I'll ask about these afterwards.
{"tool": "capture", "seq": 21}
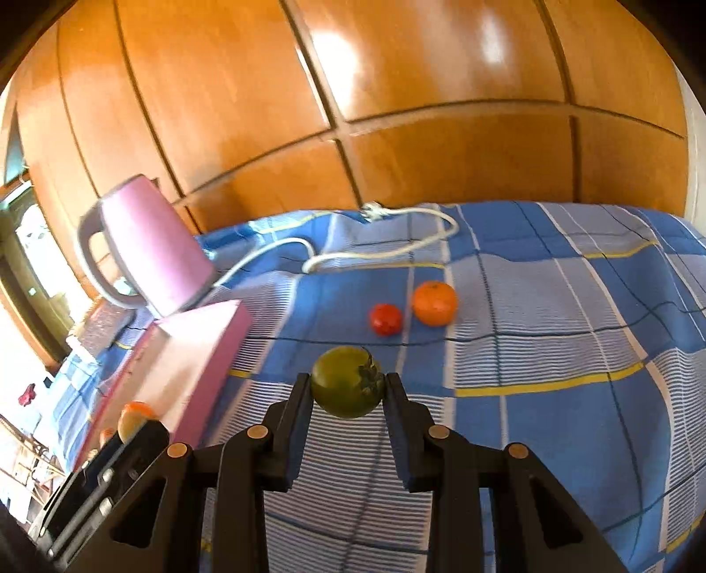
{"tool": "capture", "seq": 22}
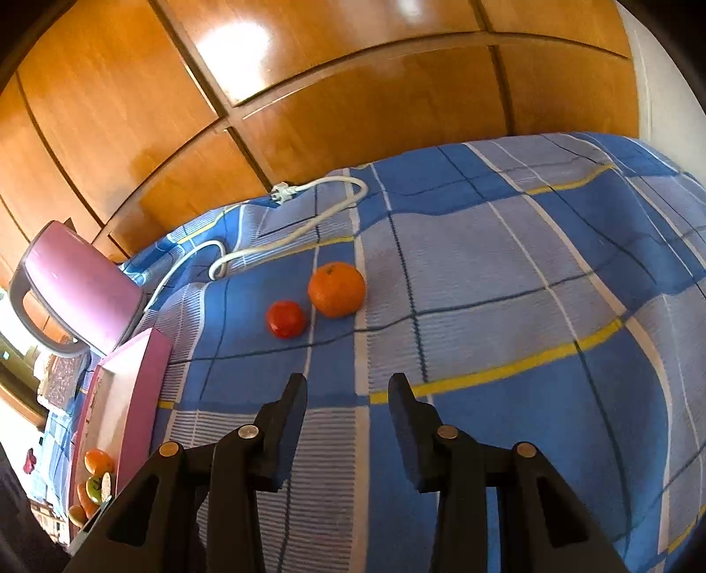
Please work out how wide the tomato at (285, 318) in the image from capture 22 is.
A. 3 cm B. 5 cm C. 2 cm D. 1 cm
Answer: A
